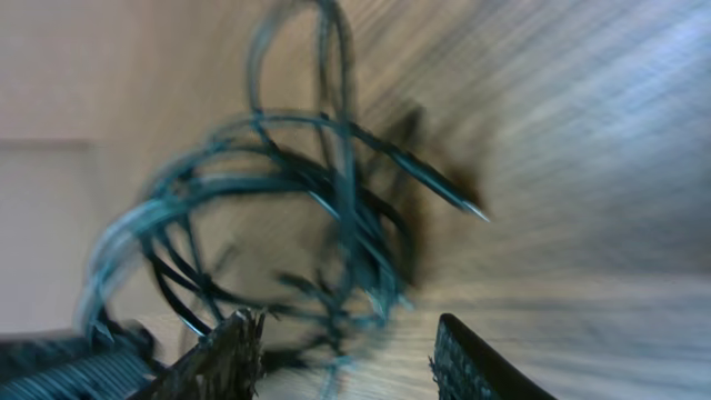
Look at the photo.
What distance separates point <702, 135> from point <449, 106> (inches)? 3 in
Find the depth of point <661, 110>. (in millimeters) 98 mm
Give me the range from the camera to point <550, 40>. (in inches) 5 in
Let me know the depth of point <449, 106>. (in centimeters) 14 cm
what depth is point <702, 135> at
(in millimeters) 93 mm
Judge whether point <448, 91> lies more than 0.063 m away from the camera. yes
